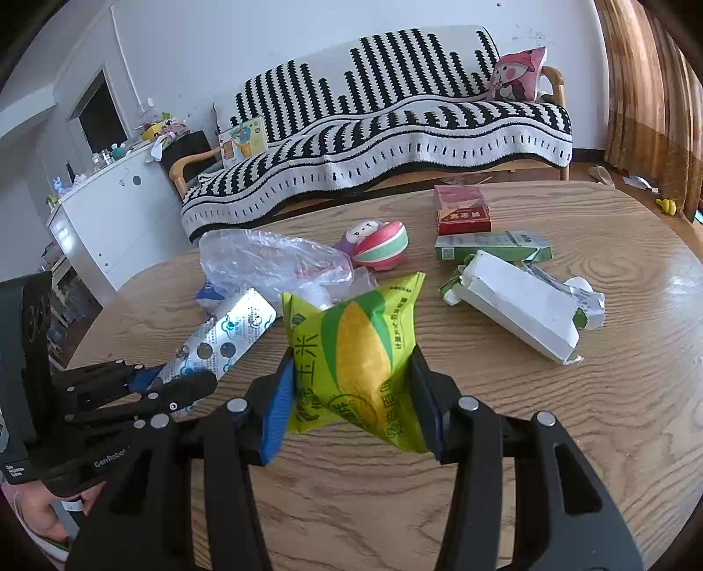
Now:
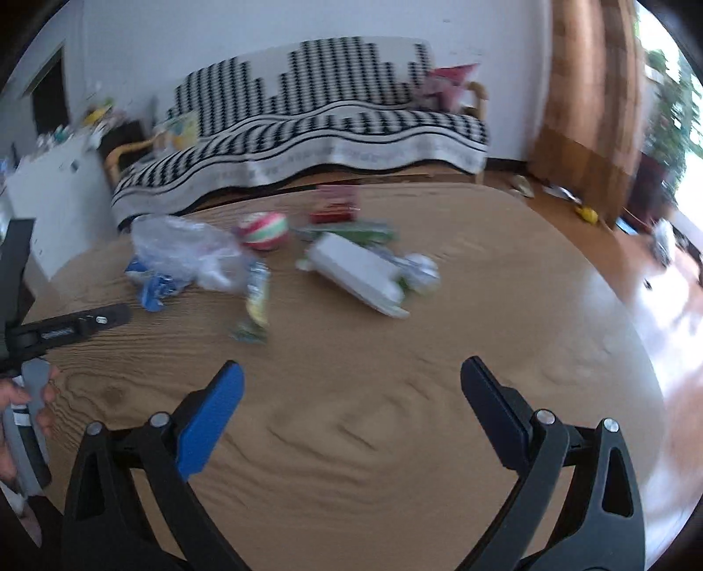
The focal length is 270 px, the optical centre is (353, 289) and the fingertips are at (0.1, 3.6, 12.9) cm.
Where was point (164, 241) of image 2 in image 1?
[245, 263]
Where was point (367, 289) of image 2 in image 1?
[544, 333]
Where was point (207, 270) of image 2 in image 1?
[310, 301]
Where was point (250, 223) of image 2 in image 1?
[362, 237]
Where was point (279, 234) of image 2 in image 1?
[401, 250]
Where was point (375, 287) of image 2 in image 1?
[556, 332]
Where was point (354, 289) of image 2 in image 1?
[524, 331]
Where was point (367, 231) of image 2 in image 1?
[516, 247]
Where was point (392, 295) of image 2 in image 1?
[572, 340]
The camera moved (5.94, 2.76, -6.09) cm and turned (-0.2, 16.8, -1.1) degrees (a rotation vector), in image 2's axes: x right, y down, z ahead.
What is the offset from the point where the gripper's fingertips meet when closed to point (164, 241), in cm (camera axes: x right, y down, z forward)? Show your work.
In image 1: (245, 263)
Lens distortion: too large to triangulate
Estimated depth ≈ 23.3 cm
Right of the camera ≈ -20.2 cm
Down from the camera ≈ -5.1 cm
Offset = (right, down, depth) - fingertips = (-20.2, -5.1, 23.3) - (0.1, 3.6, 12.9) = (-20.3, -8.7, 10.4) cm
Is that point where the fingertips would close? no
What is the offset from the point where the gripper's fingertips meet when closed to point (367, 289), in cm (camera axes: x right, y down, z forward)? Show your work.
In image 1: (544, 333)
Lens distortion: too large to triangulate
Estimated depth ≈ 21.7 cm
Right of the camera = (x - centre x) × depth / focal length = (367 - 353) × 21.7 / 270 = 1.1 cm
Down from the camera = (y - centre y) × depth / focal length = (289 - 289) × 21.7 / 270 = 0.0 cm
Offset = (right, down, depth) - fingertips = (1.1, 0.0, 21.7) - (0.1, 3.6, 12.9) = (1.0, -3.6, 8.8) cm
Is that point where the fingertips would close? no
